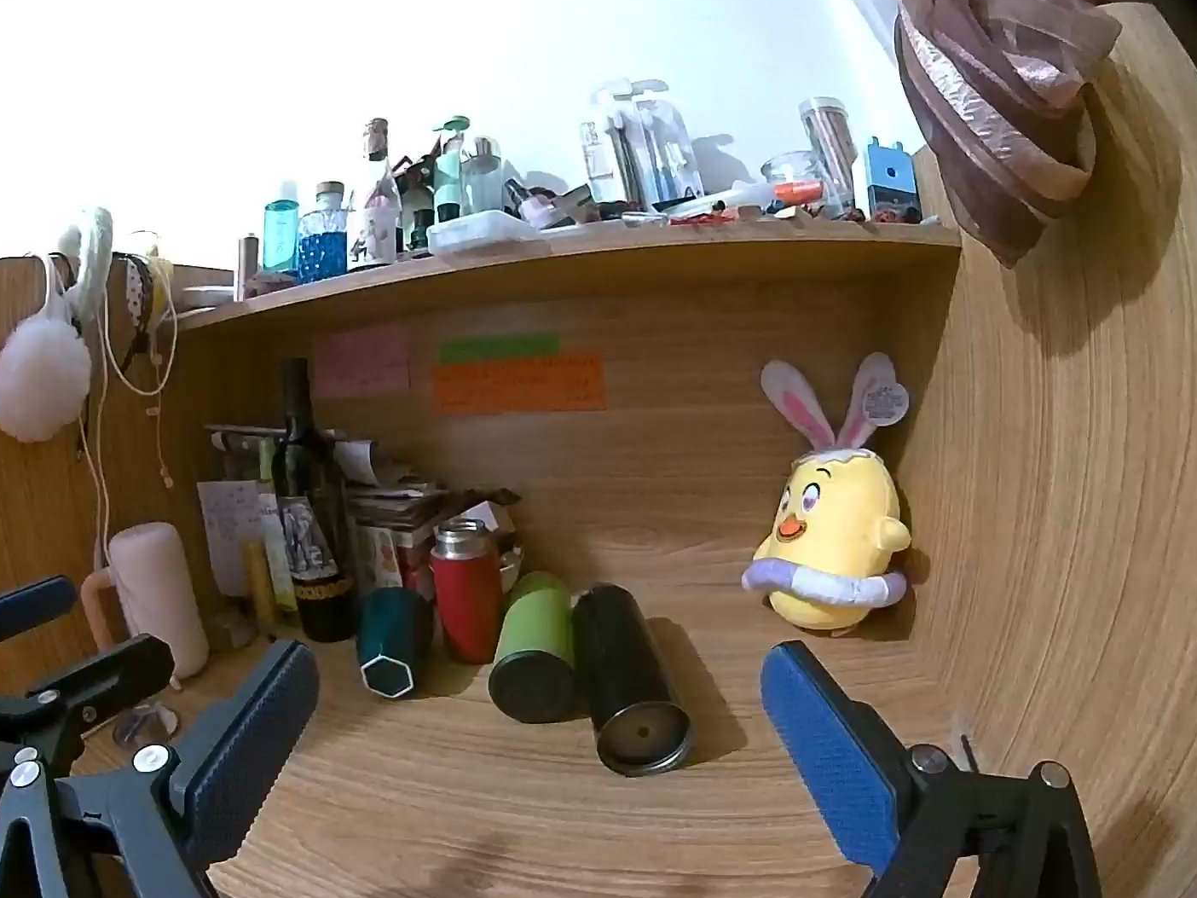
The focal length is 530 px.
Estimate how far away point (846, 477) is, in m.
0.415
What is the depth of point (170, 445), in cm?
49.3
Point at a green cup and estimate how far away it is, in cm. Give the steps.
Pixel: (535, 657)
Opposite edges: (496, 650), (572, 645)
Apparent size = √((572 - 496)² + (650 - 645)²) = 76 px
True size ≈ 5.7 cm
Depth = focal length × true size / apparent size = 530 × 5.7 / 76 = 39.8 cm
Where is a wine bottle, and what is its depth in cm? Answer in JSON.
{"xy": [308, 481], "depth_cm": 48.2}
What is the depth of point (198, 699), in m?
0.392
